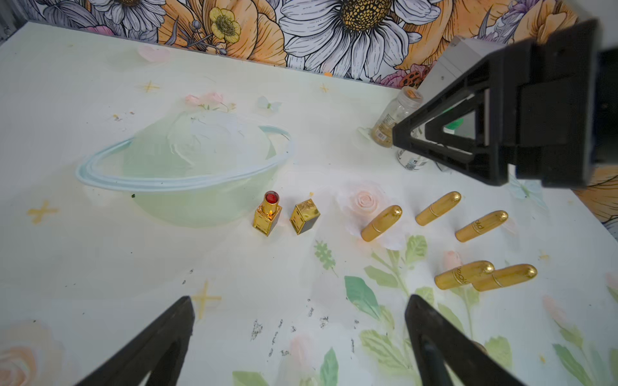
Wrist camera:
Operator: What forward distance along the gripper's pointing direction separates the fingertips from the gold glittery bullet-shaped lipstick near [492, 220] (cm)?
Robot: about 18.4 centimeters
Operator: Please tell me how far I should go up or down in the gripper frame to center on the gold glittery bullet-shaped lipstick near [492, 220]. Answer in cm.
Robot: down 8.6 centimeters
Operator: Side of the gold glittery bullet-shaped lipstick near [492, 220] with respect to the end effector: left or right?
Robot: right
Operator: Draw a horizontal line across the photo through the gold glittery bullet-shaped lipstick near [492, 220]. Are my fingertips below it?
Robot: yes
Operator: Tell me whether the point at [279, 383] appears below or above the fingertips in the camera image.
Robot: below
